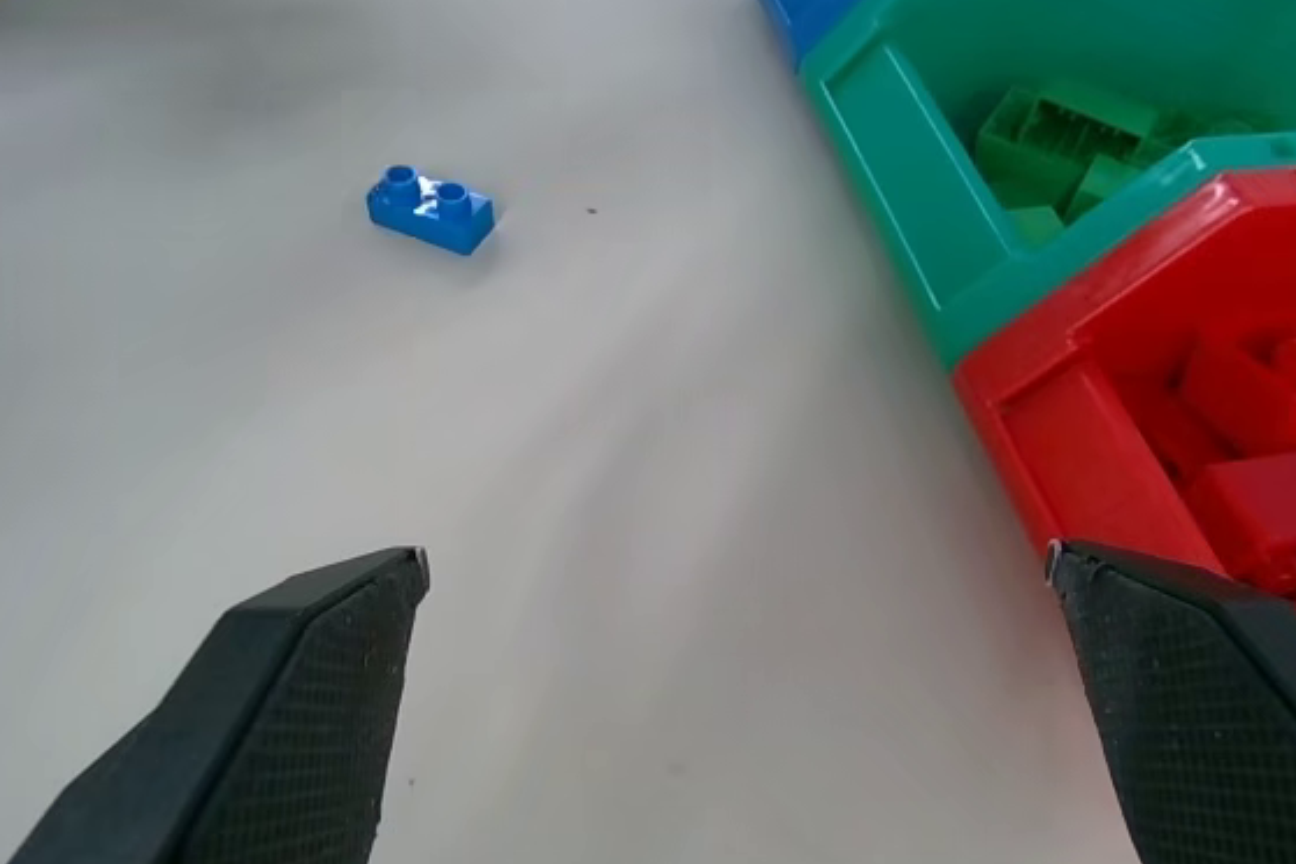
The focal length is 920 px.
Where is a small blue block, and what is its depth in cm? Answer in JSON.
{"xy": [442, 214], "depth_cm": 24.7}
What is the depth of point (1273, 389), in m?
0.180
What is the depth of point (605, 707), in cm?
18.6
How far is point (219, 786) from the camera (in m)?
0.059
